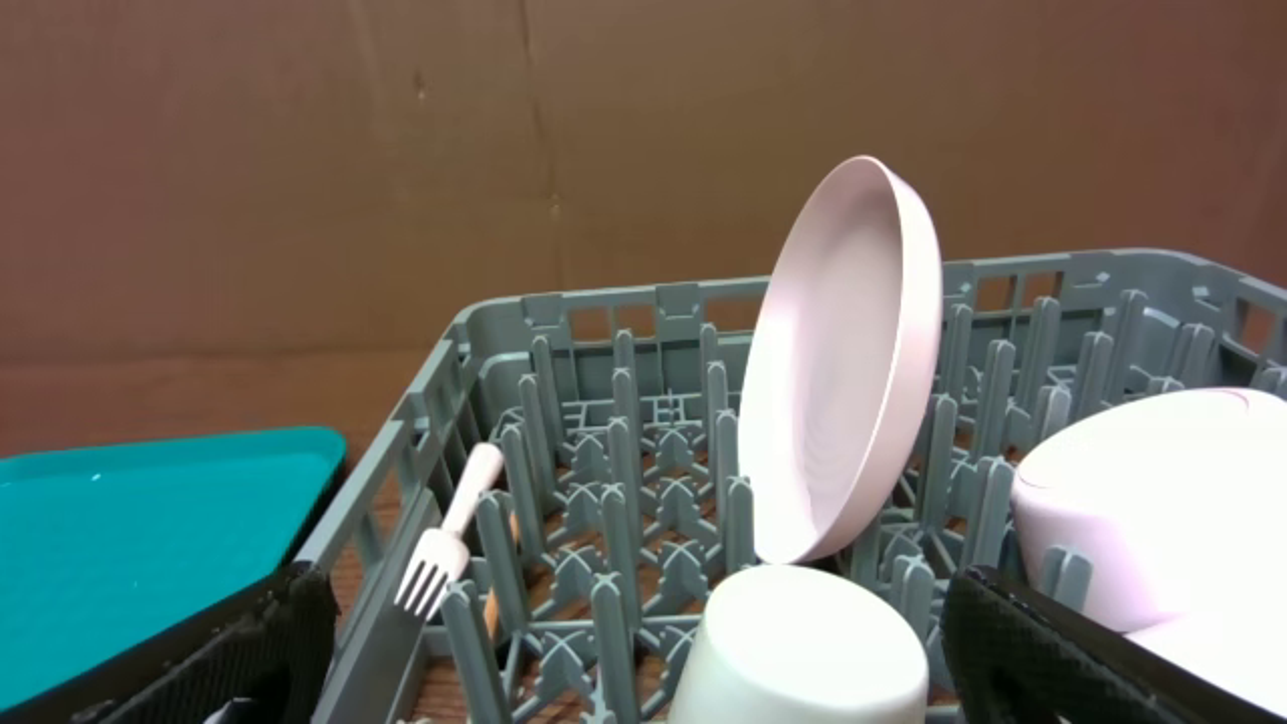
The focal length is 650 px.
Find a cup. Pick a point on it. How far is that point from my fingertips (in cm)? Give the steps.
Where the fingertips would meet: at (636, 598), depth: about 9.5 cm
Cup: at (807, 656), depth: about 15.7 cm
Ahead = object depth - fingertip depth = 15.7 - 9.5 = 6.2 cm
Right of the fingertips: about 4.1 cm
Down from the fingertips: about 3.7 cm
Straight-line distance = sqrt(ahead^2 + right^2 + down^2) = sqrt(6.2^2 + 4.1^2 + 3.7^2) = 8.3 cm
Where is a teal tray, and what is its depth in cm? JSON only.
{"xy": [149, 523], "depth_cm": 42.5}
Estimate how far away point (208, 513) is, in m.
0.431
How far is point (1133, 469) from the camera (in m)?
0.234
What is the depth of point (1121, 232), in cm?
56.3
